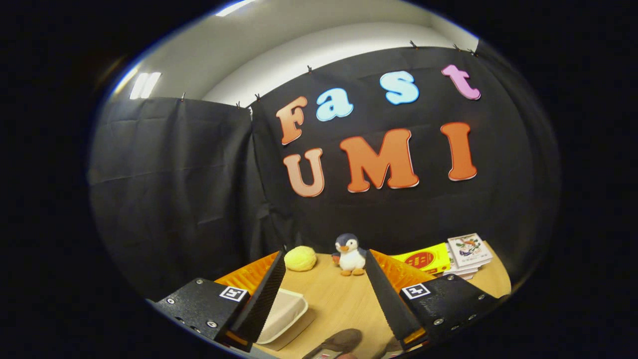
(1) Is point (427, 211) out past 10 in from the camera? (Y/N)
Solution: Y
(2) what is distance of point (281, 175) to the camera
Measure in inches. Leave out the unit.
Solution: 47
(3) ok so point (444, 130) and point (226, 174), which one is further away from the camera in this shot
Solution: point (226, 174)
